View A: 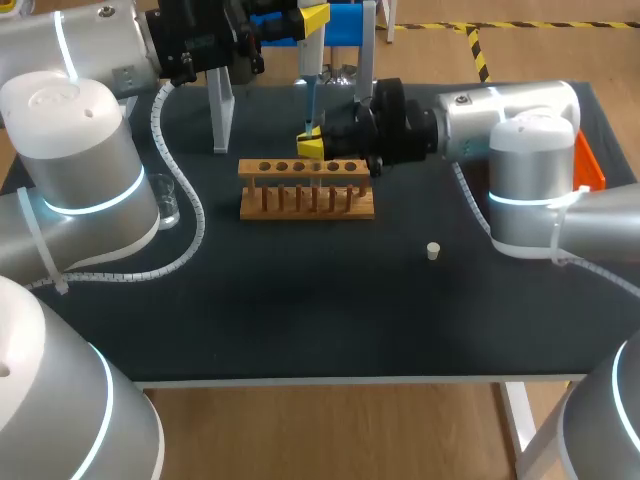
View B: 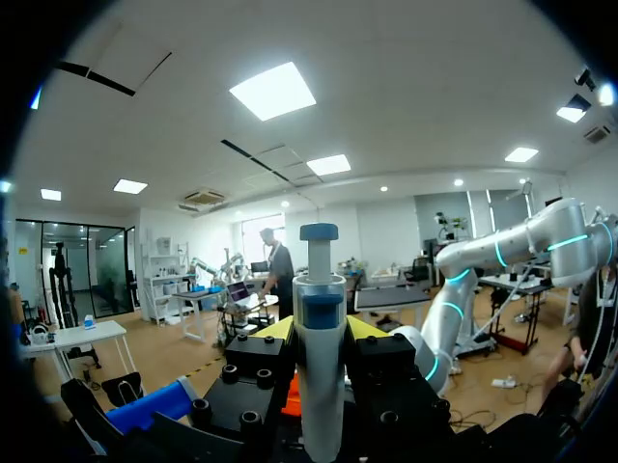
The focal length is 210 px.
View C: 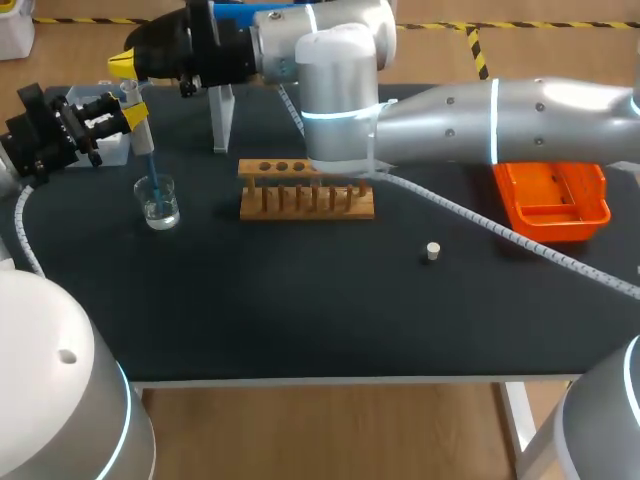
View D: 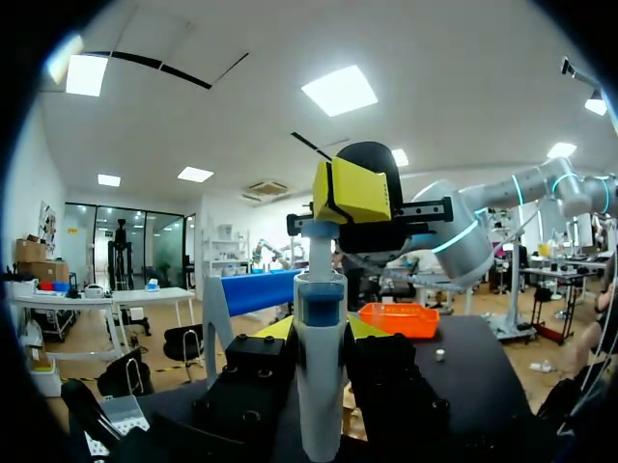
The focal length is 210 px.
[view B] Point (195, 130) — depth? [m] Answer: 1.67 m
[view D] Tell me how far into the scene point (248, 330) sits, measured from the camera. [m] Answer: 2.60 m
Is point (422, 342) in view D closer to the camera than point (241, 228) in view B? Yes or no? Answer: yes
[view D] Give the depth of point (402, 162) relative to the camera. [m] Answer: 3.21 m
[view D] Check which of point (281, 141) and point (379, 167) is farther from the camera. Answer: point (281, 141)
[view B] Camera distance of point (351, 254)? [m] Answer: 5.21 m
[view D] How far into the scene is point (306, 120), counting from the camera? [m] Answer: 2.13 m
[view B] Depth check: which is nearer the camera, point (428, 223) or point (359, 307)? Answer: point (359, 307)
